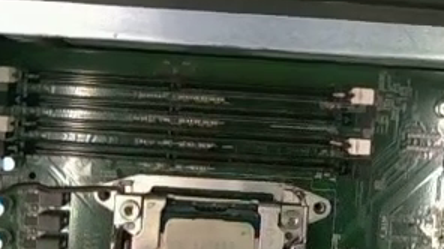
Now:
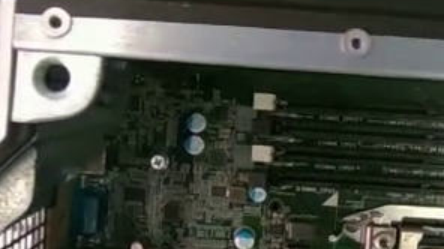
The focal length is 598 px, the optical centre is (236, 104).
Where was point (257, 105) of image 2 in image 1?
out of view
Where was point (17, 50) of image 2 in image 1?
out of view
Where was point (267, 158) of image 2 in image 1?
[6, 127]
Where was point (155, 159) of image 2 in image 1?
out of view
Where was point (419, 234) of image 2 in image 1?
[162, 202]
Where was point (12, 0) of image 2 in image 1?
out of view
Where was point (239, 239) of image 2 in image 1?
out of view
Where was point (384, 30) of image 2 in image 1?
out of view
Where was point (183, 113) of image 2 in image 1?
out of view
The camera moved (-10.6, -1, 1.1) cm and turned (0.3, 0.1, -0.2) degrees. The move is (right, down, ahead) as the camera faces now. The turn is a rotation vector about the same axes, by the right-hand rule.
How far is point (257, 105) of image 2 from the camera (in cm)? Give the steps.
In image 1: out of view, so can't triangulate
Estimated depth ≈ 23.0 cm
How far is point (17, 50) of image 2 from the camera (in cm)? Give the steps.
In image 1: out of view, so can't triangulate
Estimated depth ≈ 10.0 cm
